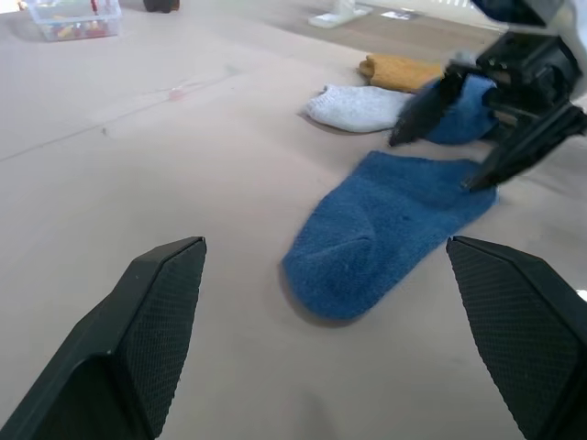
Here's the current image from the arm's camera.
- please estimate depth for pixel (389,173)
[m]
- Estimated at 0.249m.
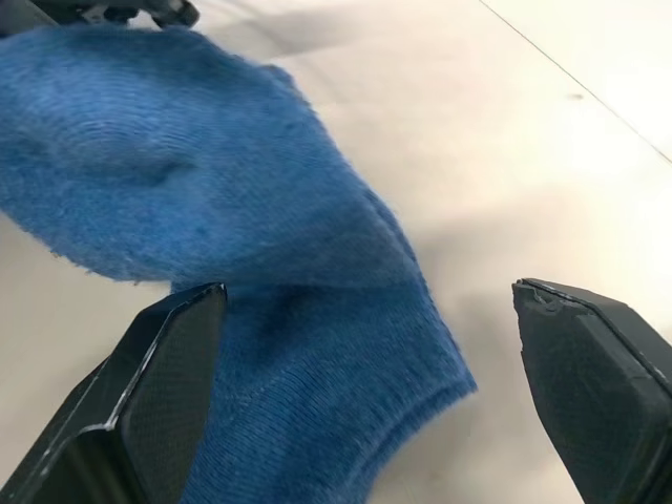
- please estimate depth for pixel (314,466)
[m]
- Estimated at 0.096m.
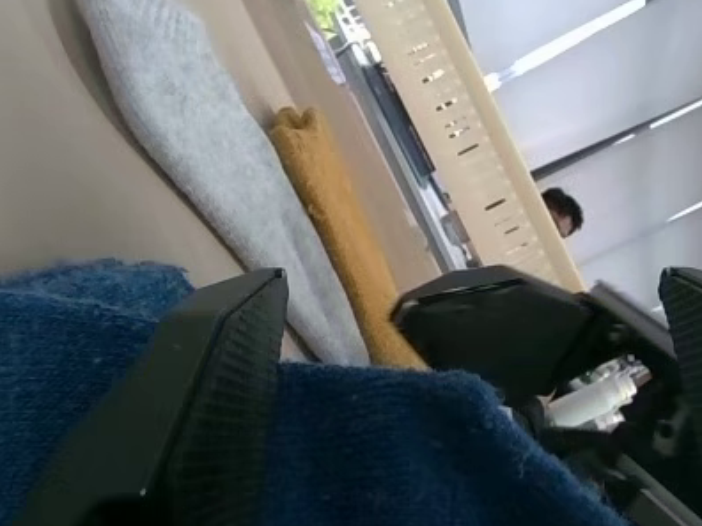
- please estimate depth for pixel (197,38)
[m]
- Estimated at 0.234m.
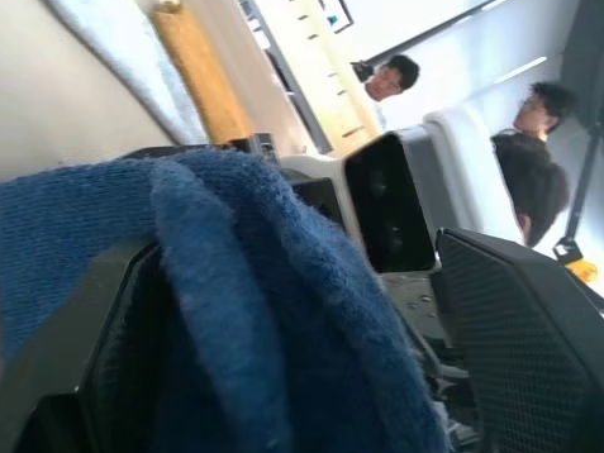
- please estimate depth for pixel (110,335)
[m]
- Estimated at 0.065m.
